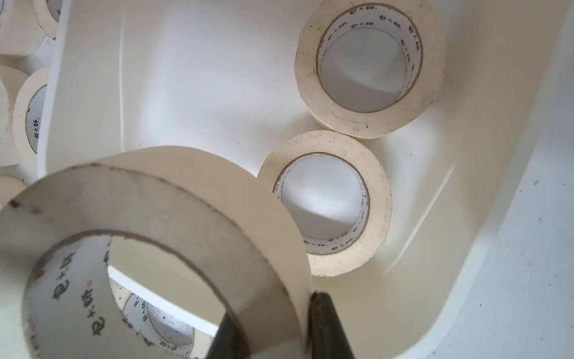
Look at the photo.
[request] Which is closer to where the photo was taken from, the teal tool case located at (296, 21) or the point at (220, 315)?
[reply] I can't spot any teal tool case.
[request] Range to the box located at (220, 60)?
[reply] 0.261 m
